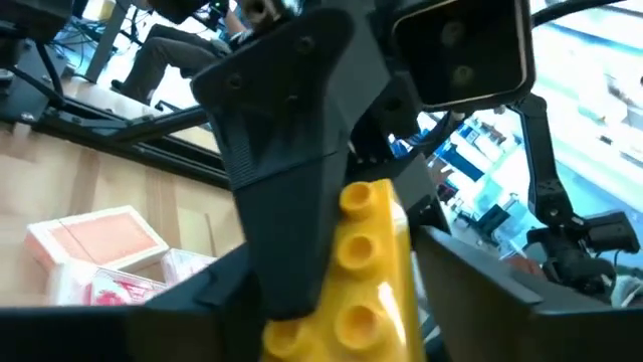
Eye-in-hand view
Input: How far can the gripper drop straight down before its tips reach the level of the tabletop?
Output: 8.8 inches
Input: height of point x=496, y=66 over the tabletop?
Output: 11.7 inches
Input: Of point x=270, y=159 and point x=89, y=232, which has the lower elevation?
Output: point x=89, y=232
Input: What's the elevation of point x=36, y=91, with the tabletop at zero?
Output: 0.9 inches
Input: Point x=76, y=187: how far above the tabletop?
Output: 0.0 inches
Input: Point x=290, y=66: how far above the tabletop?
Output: 10.0 inches
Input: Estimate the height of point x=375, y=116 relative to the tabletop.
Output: 10.0 inches
